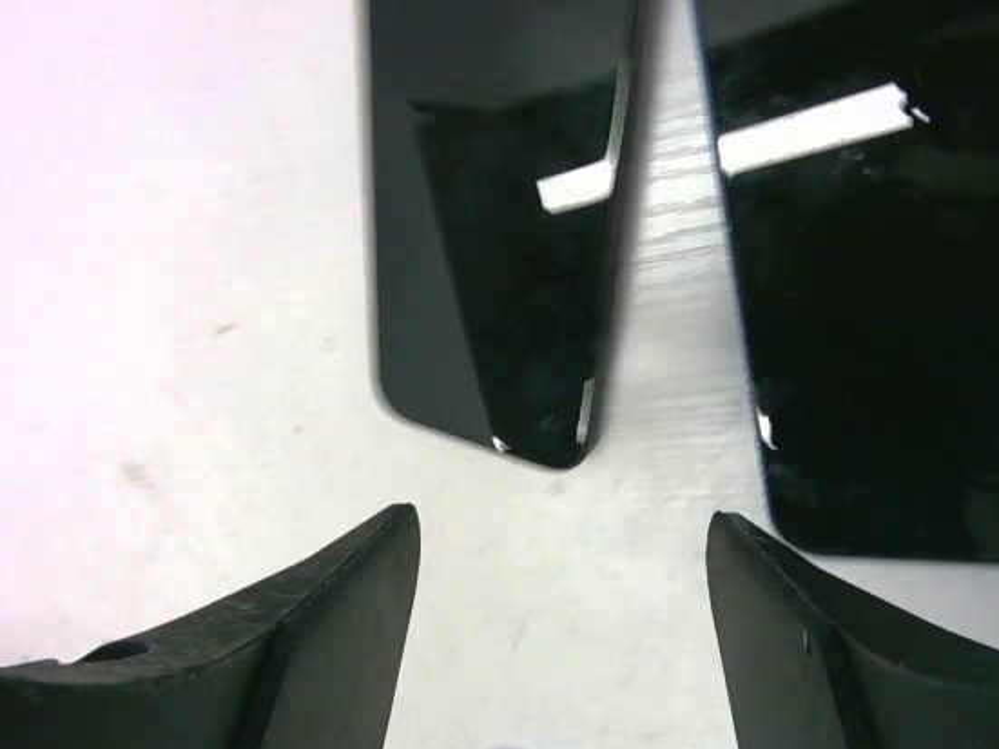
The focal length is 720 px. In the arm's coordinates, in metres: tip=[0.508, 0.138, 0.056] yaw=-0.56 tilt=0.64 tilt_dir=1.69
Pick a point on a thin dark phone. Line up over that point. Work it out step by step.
Thin dark phone: at (925, 155)
Spot straight below the gripper: (637, 447)
Error right in the image ~ 0.056 m
Error up in the image ~ 0.072 m
Image right, in the arm's axes = (cos(yaw), sin(yaw)) = (cos(-0.56), sin(-0.56)) = (0.847, -0.531)
Image up, in the arm's axes = (-sin(yaw), cos(yaw)) = (0.531, 0.847)
Move = error right * image right + error up * image up = 0.056 * (0.847, -0.531) + 0.072 * (0.531, 0.847) = (0.086, 0.031) m
New position = tip + move = (0.508, 0.138) + (0.086, 0.031) = (0.594, 0.169) m
Length of the move = sqrt(0.086**2 + 0.031**2) = 0.091 m
Lined up before moving (within 0.02 m)? 0.091 >= 0.02, so no
